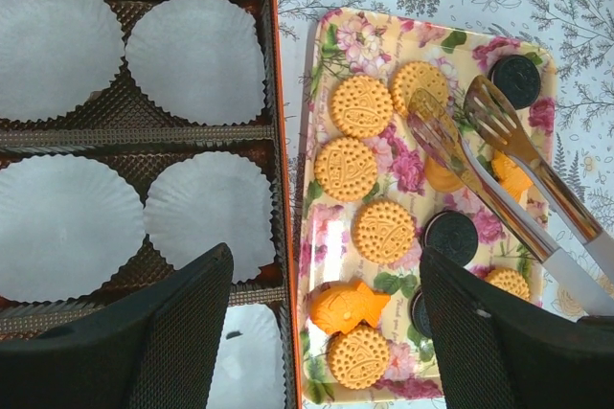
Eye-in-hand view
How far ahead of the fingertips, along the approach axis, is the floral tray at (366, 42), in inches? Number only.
8.7
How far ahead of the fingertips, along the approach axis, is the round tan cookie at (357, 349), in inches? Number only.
1.3
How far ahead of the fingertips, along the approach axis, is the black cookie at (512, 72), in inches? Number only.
8.7
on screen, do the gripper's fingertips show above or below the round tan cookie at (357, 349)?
above
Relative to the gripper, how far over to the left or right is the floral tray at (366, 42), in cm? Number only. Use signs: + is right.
+2.8
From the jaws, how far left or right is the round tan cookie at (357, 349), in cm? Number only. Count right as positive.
+2.0
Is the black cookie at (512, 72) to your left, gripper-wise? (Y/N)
N
